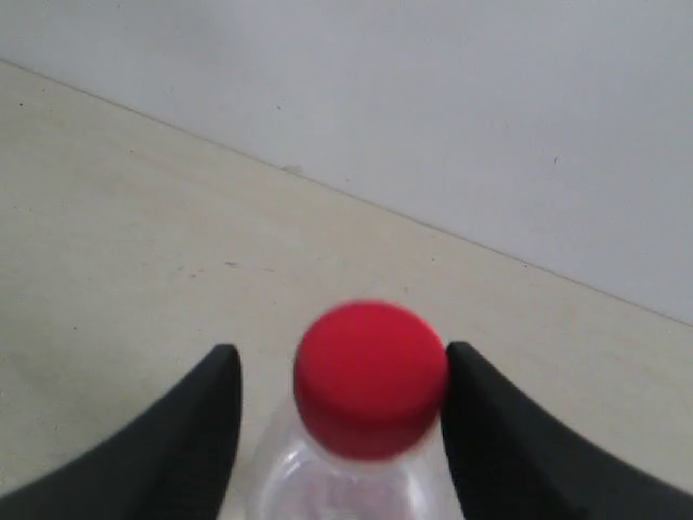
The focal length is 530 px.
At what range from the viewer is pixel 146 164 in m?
0.488

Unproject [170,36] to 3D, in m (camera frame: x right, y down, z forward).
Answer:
(-0.145, -0.167, 0.447)

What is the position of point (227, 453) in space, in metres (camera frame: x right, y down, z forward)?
(-0.023, 0.042, 0.104)

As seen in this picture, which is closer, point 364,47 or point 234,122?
point 364,47

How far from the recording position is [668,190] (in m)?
0.326

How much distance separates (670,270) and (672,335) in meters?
0.049

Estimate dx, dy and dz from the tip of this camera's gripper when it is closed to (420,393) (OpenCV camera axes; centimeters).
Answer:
(1.4, -0.3, -2.2)

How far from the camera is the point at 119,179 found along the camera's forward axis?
47.3cm

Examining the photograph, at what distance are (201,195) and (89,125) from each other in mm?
158

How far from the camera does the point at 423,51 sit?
0.342m

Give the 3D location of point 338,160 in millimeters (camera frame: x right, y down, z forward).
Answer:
(-5, -65, 449)

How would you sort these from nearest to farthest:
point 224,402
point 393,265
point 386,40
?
1. point 224,402
2. point 386,40
3. point 393,265

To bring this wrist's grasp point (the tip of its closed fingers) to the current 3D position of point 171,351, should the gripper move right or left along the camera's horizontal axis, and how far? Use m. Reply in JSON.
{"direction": "left", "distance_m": 0.115}

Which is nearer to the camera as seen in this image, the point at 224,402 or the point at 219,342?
the point at 224,402

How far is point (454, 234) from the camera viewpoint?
17.26 inches

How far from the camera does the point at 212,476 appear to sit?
9.5 centimetres

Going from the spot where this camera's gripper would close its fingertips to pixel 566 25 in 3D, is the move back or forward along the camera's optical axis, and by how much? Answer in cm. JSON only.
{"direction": "forward", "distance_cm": 17.0}

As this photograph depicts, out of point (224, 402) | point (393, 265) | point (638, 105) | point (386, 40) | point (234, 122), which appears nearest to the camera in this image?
point (224, 402)

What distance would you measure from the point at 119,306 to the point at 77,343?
36 mm

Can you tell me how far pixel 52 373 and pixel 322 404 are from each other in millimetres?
311

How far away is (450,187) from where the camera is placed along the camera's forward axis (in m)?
0.408

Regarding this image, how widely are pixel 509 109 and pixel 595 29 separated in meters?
0.068

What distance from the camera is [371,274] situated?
408mm

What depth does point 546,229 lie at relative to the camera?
391 mm

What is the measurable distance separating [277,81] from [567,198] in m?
0.233

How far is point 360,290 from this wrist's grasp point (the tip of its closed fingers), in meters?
0.277

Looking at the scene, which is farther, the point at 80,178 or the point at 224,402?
the point at 80,178
